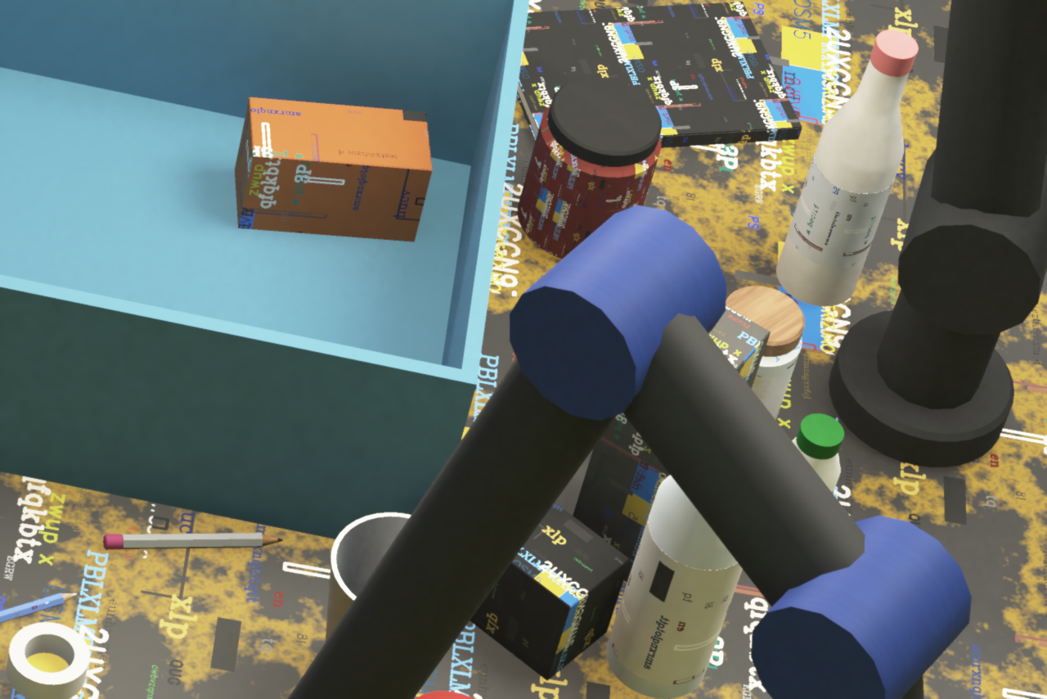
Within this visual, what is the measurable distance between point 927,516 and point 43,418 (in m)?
0.628

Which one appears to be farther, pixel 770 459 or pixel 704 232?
pixel 704 232

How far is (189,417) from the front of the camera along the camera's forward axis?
267.8cm

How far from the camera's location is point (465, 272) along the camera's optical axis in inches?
110.83

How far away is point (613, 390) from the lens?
2.023 metres

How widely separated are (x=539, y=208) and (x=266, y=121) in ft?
0.684

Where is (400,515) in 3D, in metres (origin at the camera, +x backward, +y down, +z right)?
(-2.618, 0.106, -0.078)

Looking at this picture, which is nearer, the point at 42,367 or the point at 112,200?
the point at 42,367

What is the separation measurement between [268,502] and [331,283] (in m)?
0.238

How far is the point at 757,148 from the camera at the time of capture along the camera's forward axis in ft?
10.197

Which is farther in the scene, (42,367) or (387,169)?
(387,169)

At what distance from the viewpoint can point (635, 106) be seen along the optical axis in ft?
9.650

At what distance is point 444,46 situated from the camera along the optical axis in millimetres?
2949

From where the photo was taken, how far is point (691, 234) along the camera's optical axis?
205.0 cm

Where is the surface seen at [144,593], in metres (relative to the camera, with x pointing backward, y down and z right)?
(-2.681, 0.159, -0.247)

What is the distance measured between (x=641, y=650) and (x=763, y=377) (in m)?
0.223

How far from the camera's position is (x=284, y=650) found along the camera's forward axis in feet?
8.763
